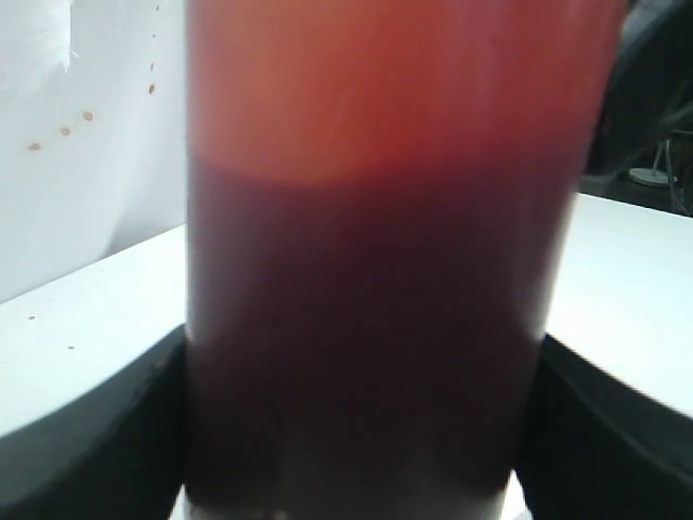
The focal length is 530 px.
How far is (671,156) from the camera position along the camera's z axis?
2.544 meters

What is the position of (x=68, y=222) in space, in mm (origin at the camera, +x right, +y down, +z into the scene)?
(-211, -10, 411)

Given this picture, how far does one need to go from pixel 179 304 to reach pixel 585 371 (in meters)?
0.353

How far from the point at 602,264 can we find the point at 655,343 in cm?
11.5

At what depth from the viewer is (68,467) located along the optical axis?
0.068 m

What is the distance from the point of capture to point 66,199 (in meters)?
0.401

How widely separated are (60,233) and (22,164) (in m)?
0.064

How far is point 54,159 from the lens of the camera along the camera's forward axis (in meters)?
0.382

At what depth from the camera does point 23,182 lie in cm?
36.8

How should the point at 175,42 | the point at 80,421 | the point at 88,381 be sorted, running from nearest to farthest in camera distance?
the point at 80,421
the point at 88,381
the point at 175,42

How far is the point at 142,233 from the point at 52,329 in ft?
0.460

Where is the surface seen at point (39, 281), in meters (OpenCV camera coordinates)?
(-0.232, 0.034, 0.409)

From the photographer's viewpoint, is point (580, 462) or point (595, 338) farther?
point (595, 338)

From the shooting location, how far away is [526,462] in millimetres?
101

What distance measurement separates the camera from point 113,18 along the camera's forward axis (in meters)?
0.396

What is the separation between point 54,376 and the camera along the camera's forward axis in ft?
1.066

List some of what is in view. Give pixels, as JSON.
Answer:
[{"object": "bottle", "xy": [368, 272]}]

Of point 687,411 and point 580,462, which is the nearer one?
point 580,462
